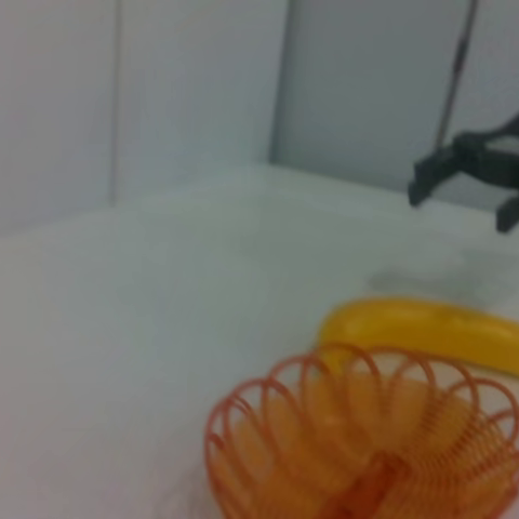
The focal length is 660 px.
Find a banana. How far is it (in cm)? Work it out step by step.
Position in the image: (435, 329)
Opposite edges: (449, 357), (457, 307)
Span in the image = sqrt((457 - 449)^2 + (357 - 307)^2) = 51 px
Real span: about 3.9 cm
Depth = focal length * real span / span in the image = 660 * 3.9 / 51 = 50.5 cm
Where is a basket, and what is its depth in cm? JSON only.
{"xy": [377, 438], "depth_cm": 36.1}
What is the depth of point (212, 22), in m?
0.84
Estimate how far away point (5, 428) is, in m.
0.39
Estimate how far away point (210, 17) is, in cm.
82.9
